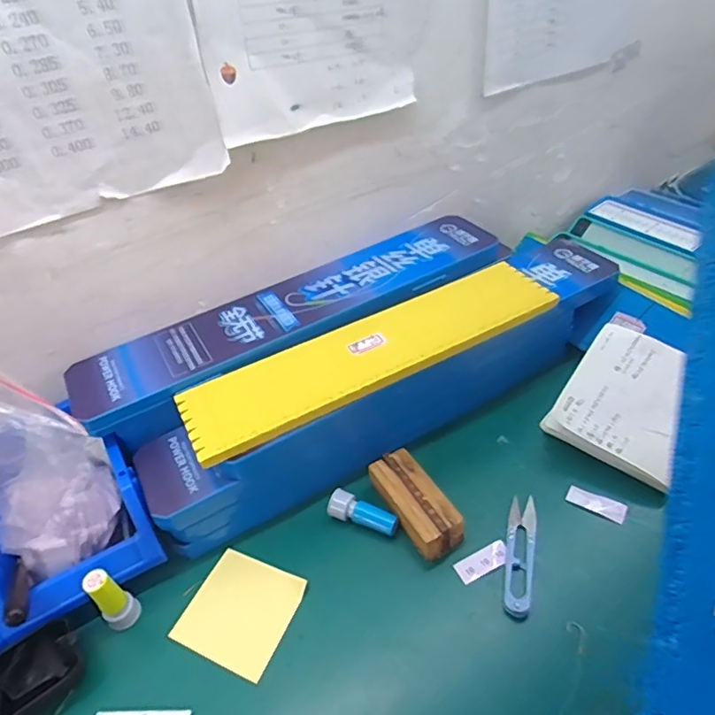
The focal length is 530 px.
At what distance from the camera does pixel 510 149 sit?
0.645 m

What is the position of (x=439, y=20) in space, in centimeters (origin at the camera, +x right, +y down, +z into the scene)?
(7.8, -32.0, 50.8)

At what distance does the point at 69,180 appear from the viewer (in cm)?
41.4

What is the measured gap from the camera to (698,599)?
7.60 inches

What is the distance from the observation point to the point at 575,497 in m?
0.469

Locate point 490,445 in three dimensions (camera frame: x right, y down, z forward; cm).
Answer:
(12.9, 8.6, 51.9)

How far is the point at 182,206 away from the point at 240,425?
7.80 inches

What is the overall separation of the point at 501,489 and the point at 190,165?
0.392 m

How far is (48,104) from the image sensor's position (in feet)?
1.261

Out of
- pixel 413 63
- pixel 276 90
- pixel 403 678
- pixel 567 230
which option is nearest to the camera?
pixel 403 678

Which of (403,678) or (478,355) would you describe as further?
(478,355)

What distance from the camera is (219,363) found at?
0.479 m

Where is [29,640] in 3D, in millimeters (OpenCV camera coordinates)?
(-246, 212, 401)

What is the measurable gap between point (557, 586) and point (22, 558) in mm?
423

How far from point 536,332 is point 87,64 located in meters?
0.472

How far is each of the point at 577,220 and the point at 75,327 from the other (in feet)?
2.117

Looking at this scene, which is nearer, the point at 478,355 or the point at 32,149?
the point at 32,149

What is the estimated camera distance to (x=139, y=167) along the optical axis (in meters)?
0.433

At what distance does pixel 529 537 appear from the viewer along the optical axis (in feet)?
1.452

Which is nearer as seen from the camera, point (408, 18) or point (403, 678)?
point (403, 678)

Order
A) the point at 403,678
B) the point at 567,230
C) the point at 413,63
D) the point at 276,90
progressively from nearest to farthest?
the point at 403,678
the point at 276,90
the point at 413,63
the point at 567,230

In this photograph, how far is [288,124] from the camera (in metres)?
0.474

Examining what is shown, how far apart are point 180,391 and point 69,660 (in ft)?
0.701
